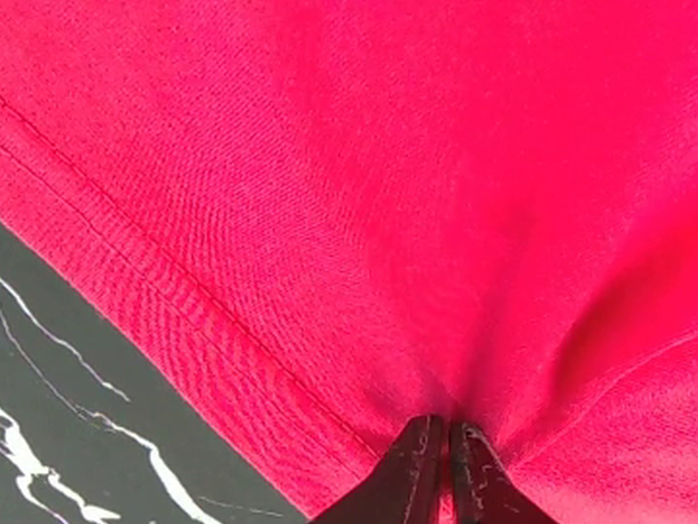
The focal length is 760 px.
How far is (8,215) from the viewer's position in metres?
0.16

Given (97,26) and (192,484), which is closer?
(97,26)

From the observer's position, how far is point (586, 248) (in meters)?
0.12

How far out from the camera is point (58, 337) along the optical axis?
182 millimetres

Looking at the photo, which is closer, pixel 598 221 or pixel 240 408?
pixel 598 221

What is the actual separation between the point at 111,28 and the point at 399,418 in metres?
0.09

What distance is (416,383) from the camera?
141mm

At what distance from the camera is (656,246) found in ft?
0.37

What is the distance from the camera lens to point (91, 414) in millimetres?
193

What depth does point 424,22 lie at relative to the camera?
0.371 feet

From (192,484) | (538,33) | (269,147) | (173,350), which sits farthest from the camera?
(192,484)

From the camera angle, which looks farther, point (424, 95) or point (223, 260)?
point (223, 260)

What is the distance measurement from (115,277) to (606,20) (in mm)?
102

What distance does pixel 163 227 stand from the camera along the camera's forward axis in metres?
0.15

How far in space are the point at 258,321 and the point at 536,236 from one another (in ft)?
0.19

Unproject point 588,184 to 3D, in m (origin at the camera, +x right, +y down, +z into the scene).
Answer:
(0.037, -0.012, 0.113)

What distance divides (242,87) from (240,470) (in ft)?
0.31

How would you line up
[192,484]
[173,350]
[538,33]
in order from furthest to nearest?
1. [192,484]
2. [173,350]
3. [538,33]

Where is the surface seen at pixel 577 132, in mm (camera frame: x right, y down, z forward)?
(34, -19, 111)

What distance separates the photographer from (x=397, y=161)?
4.88 inches

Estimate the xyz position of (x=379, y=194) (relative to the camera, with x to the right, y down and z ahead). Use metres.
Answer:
(0.005, -0.011, 0.128)

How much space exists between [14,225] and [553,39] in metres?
0.11
